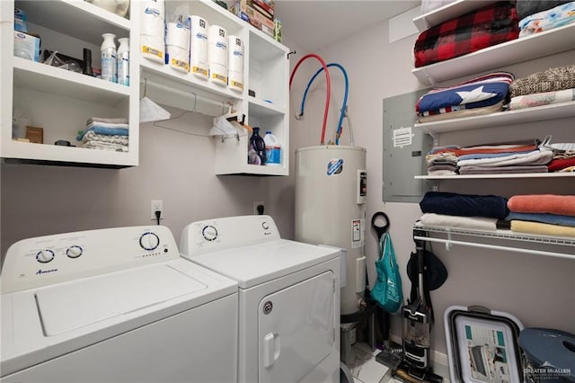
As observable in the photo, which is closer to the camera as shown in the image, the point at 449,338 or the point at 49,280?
the point at 49,280

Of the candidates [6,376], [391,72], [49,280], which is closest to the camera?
[6,376]

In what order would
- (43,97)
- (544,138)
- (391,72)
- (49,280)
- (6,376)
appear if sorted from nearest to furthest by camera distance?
(6,376)
(49,280)
(43,97)
(544,138)
(391,72)

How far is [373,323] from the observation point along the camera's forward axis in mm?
2125

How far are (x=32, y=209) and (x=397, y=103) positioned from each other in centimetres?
237

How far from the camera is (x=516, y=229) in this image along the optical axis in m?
1.31

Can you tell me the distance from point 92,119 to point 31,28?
0.49 meters

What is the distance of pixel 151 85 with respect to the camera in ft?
4.50

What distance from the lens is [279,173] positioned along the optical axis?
184 cm

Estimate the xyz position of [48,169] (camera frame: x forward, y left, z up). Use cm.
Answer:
(118, 109, 10)

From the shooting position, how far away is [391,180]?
2.13 meters

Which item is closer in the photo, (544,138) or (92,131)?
(92,131)

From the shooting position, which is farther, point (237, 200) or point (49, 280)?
point (237, 200)

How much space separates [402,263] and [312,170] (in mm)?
1054

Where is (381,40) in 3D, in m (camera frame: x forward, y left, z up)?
(2.20, -0.80, 1.29)

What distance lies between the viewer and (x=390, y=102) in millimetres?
2148

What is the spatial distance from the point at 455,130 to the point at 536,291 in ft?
3.65

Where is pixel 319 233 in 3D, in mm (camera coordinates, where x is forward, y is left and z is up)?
(1853, -228, -299)

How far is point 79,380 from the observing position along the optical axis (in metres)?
0.64

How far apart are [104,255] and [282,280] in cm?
75

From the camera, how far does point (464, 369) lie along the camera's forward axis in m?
1.71

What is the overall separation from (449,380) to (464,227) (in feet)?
3.77

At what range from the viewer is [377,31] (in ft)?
7.30
